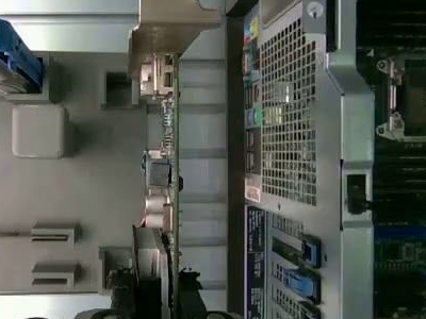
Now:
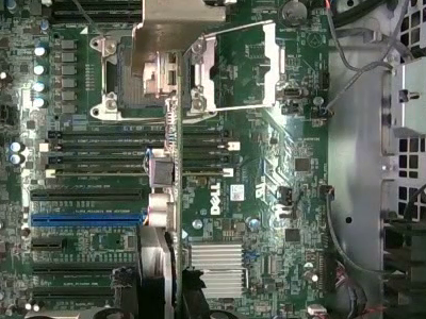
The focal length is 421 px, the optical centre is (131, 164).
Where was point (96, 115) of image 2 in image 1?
[381, 133]
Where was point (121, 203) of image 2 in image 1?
[404, 216]
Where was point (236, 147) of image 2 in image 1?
out of view
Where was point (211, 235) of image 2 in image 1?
out of view
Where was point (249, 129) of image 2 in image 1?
out of view
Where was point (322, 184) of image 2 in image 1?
out of view
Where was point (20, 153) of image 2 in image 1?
hidden
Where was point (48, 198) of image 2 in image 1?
hidden
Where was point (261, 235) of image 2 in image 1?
out of view
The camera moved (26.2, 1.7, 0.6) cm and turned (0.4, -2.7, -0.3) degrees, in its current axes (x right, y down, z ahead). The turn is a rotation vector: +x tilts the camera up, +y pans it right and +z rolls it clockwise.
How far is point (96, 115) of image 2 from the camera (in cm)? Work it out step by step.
Same point in image 1: (381, 133)
Lens distortion: small
Without the rotation = (381, 133) rotated by (-0.4, 2.7, 0.3) degrees = (409, 136)
Disparity in x = 409 − 96 = 313 px
Pixels from centre = 409 − 131 = 278 px
Depth = (focal length × move right − pixels from centre × move ahead) ÷ disparity = (421 × 26.2 − 278 × 0.6) ÷ 313 = (11030.2 − 166.8) ÷ 313 = 10863.4 ÷ 313 = 34.7 cm
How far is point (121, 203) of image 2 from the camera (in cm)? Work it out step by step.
Same point in image 1: (404, 216)
Lens distortion: small
Without the rotation = (404, 216) rotated by (-0.4, 2.7, 0.3) degrees = (433, 222)
Disparity in x = 433 − 121 = 312 px
Pixels from centre = 433 − 131 = 302 px
Depth = (focal length × move right − pixels from centre × move ahead) ÷ disparity = (421 × 26.2 − 302 × 0.6) ÷ 312 = (11030.2 − 181.2) ÷ 312 = 10849 ÷ 312 = 34.8 cm
